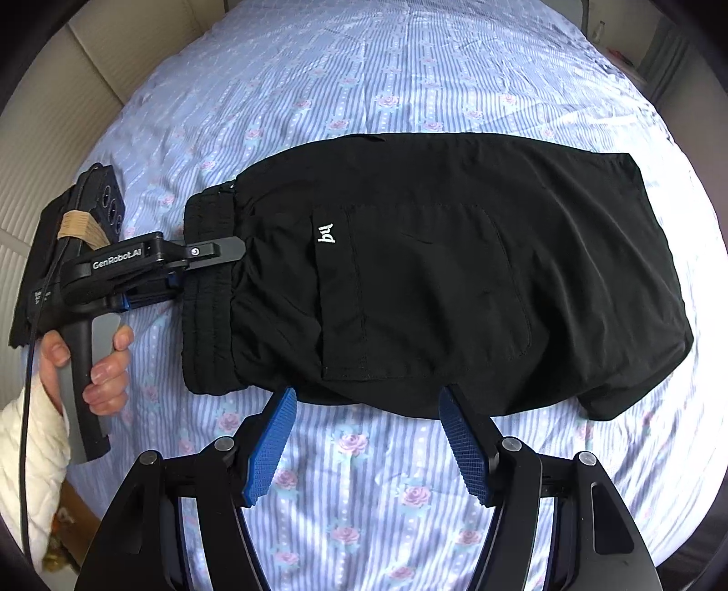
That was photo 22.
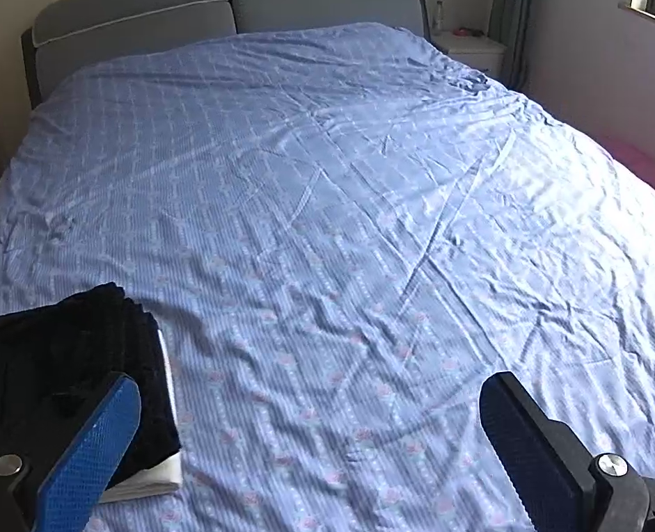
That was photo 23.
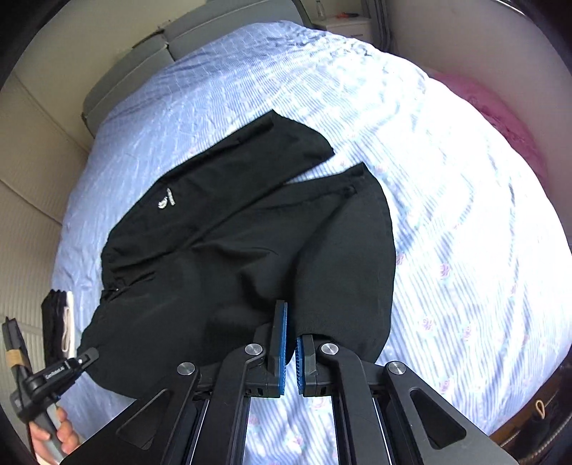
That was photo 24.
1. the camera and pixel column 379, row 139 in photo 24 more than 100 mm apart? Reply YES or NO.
YES
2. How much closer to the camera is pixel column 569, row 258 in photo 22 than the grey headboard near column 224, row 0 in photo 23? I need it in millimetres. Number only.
1379
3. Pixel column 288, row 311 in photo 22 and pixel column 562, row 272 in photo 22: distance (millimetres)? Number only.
213
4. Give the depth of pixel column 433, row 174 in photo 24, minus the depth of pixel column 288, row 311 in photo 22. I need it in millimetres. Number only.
106
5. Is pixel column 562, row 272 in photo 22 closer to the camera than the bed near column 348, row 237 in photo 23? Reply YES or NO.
YES
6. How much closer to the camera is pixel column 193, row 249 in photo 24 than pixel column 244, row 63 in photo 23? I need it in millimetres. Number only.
1055
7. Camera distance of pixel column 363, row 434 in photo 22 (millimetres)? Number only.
192
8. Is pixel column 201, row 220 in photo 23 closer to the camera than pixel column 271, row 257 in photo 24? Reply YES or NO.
NO
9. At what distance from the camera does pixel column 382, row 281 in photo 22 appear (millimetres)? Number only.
189
